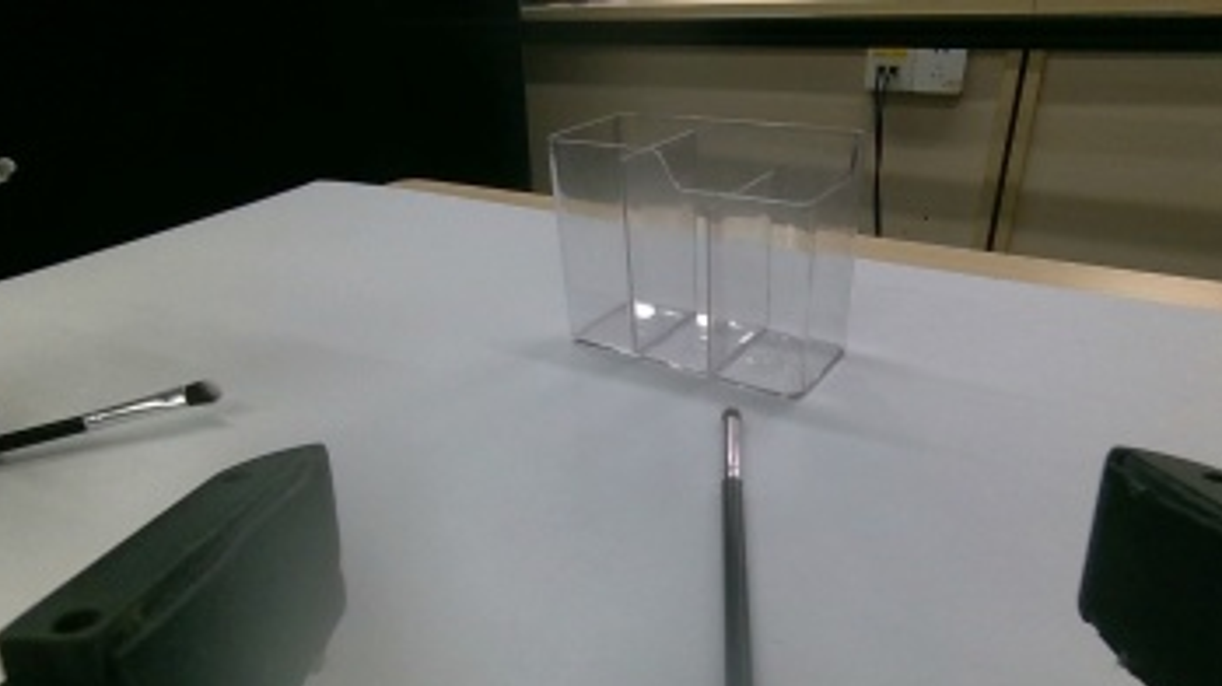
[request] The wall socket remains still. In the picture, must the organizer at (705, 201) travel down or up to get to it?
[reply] up
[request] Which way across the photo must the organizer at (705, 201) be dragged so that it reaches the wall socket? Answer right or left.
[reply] right
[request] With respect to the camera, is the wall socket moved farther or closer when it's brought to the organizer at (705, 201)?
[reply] closer
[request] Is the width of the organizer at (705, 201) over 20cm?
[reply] no
